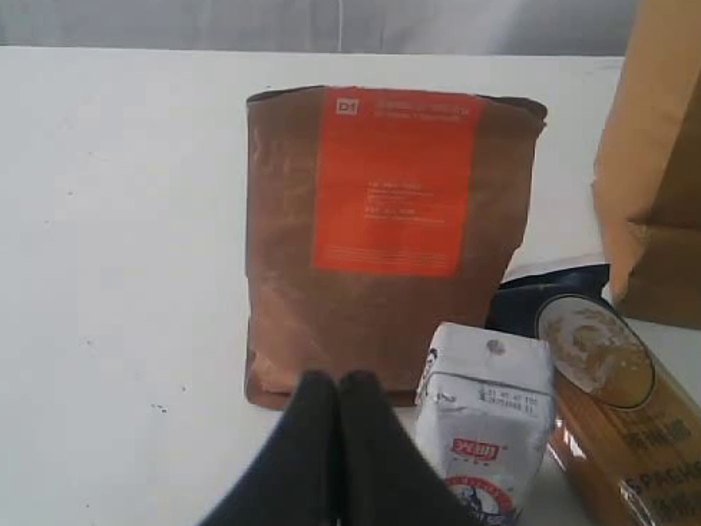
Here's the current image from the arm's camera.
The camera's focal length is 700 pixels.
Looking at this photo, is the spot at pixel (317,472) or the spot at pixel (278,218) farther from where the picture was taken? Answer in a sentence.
Seen from the camera, of the spot at pixel (317,472) and the spot at pixel (278,218) the further one is the spot at pixel (278,218).
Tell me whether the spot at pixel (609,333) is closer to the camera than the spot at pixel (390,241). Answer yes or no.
No.
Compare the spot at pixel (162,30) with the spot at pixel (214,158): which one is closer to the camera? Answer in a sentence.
Of the two, the spot at pixel (162,30) and the spot at pixel (214,158), the one nearest the camera is the spot at pixel (214,158).
